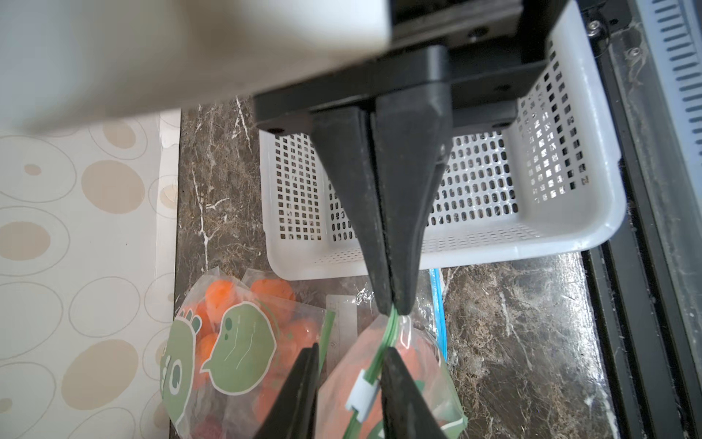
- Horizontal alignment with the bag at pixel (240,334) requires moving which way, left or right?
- Left.
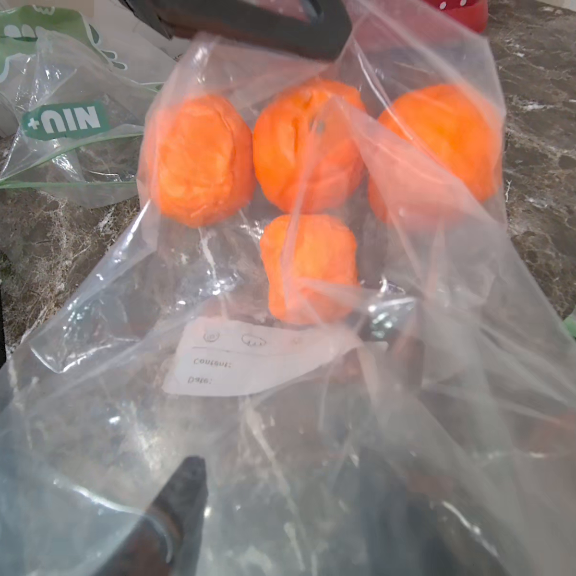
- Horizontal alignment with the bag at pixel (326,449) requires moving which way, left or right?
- Right.
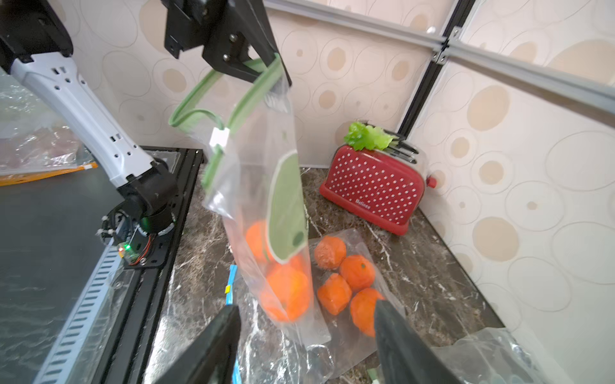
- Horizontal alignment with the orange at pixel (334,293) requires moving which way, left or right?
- Right.
